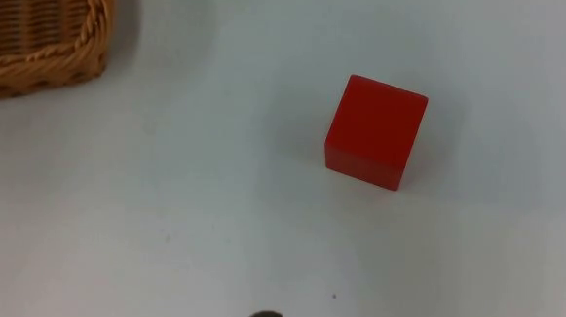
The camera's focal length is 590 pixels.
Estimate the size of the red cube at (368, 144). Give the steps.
Actual span: about 6.3 cm
Opposite edges: (356, 178), (389, 85)
Span in pixels = sqrt((389 - 356)^2 + (178 - 85)^2) = 99 px
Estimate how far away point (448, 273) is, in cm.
36.3
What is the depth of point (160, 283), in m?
0.368
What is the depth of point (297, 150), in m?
0.391
